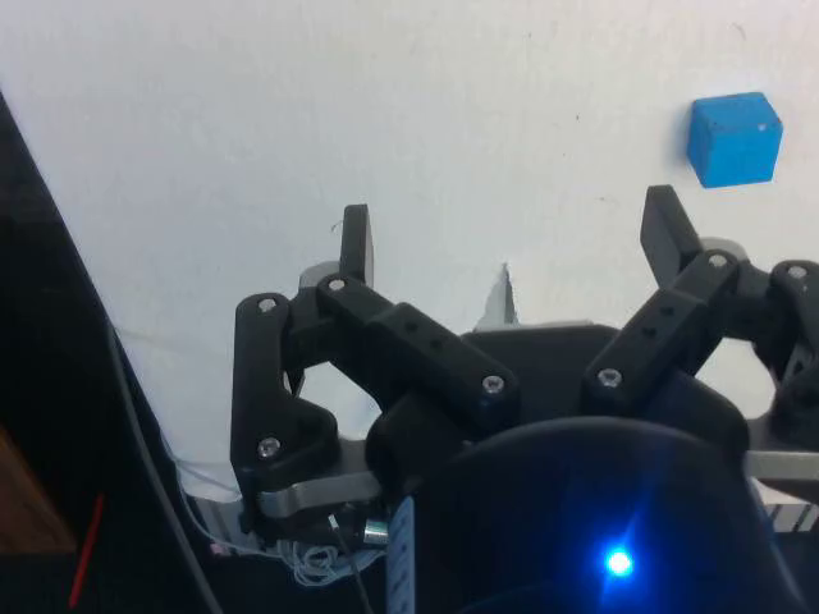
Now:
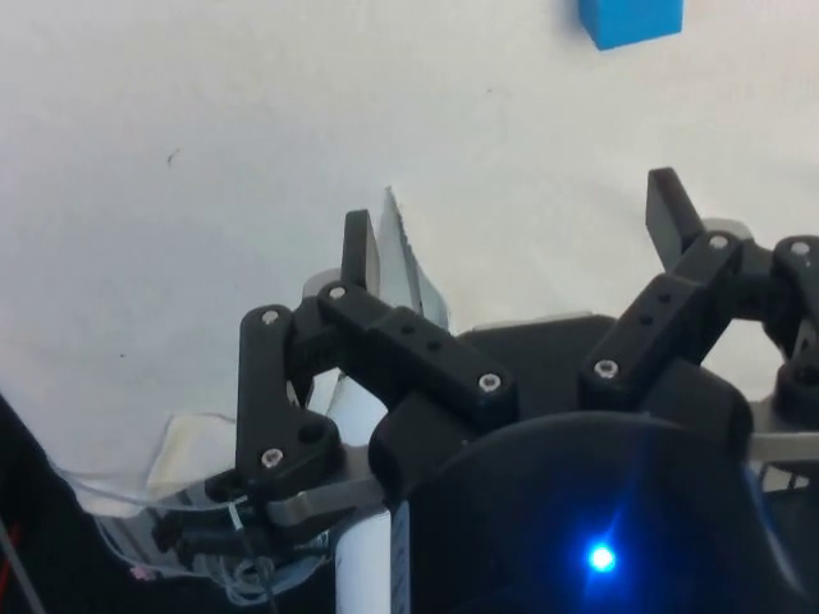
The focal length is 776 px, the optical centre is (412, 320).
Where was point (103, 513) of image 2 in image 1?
[202, 496]
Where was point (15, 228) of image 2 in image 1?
[195, 268]
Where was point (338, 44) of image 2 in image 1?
[489, 156]
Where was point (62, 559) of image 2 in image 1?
[145, 529]
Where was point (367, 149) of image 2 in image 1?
[494, 233]
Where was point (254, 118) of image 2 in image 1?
[408, 203]
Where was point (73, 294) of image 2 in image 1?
[227, 322]
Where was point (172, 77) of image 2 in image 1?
[351, 169]
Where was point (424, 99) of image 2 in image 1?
[548, 200]
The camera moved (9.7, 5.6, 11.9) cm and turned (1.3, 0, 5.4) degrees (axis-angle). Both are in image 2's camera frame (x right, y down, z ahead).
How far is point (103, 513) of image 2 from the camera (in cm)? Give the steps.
Same point in image 1: (202, 496)
Lens distortion: small
With the camera's turn undone = (202, 496) rotated by (-1.3, 0, -5.4) degrees = (219, 534)
Disparity in x = 219 - 103 = 116 px
Pixels from centre = 219 - 412 = -193 px
Depth = (focal length * move right - pixels from centre * move ahead) / disparity = (776 * 9.7 - (-193) * 11.9) / 116 = (7527.2 - (-2296.7)) / 116 = 9823.9 / 116 = 84.7 cm
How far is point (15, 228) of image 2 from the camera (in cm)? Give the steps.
Same point in image 1: (195, 268)
Lens distortion: small
With the camera's turn undone = (195, 268) rotated by (-1.3, 0, -5.4) degrees = (192, 306)
Disparity in x = 192 - 15 = 177 px
Pixels from centre = 192 - 412 = -220 px
Depth = (focal length * move right - pixels from centre * move ahead) / disparity = (776 * 9.7 - (-220) * 11.9) / 177 = (7527.2 - (-2618)) / 177 = 10145.2 / 177 = 57.3 cm
